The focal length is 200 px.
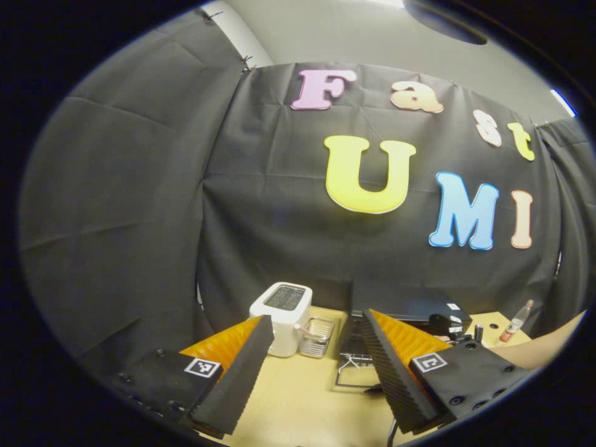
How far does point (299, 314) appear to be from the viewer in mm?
447

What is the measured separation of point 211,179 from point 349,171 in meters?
0.579

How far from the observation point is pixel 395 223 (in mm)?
661

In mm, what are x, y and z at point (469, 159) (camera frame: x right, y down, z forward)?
(706, -312, 554)

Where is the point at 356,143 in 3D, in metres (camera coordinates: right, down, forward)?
(0.217, -0.351, 0.678)

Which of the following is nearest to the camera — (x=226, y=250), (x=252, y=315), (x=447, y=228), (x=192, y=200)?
(x=252, y=315)

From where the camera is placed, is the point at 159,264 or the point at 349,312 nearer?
the point at 349,312

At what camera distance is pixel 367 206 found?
684 millimetres

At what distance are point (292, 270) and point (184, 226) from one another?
474 mm

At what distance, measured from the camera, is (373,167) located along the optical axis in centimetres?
67.9

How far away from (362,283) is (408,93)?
0.955 metres

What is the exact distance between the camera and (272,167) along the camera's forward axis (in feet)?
2.562

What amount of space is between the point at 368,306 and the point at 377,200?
0.425m

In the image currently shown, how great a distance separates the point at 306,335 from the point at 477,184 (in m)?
0.901

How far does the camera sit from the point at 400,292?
51.6cm

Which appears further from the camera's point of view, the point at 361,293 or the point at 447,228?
the point at 447,228

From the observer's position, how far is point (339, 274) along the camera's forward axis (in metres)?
0.734

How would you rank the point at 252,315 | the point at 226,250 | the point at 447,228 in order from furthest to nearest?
the point at 226,250 > the point at 447,228 > the point at 252,315

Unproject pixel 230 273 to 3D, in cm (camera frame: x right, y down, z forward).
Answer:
(-30.4, 24.9, 81.9)

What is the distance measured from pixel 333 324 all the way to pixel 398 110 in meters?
0.960

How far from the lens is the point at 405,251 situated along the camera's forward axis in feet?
2.164

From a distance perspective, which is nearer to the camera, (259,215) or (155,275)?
(155,275)

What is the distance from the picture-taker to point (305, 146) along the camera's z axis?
2.432ft
